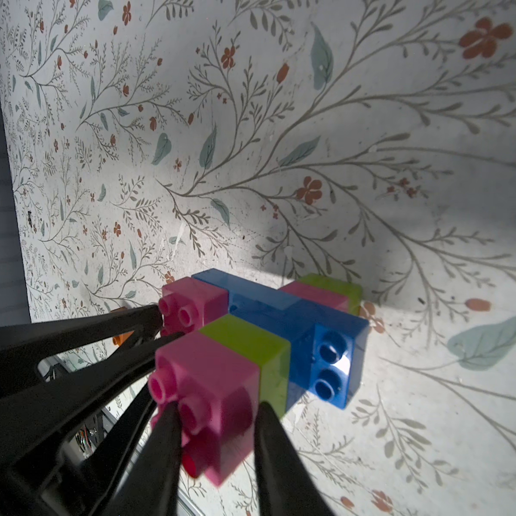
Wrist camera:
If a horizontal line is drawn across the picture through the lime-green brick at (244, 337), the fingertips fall below it.
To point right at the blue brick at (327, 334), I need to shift 1.6 inches right and 0.3 inches up.
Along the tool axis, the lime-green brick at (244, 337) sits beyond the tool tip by 0.9 inches.
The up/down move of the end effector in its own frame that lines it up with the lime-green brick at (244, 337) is 0.5 inches up.
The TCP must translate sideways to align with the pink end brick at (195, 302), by 0.6 inches left.
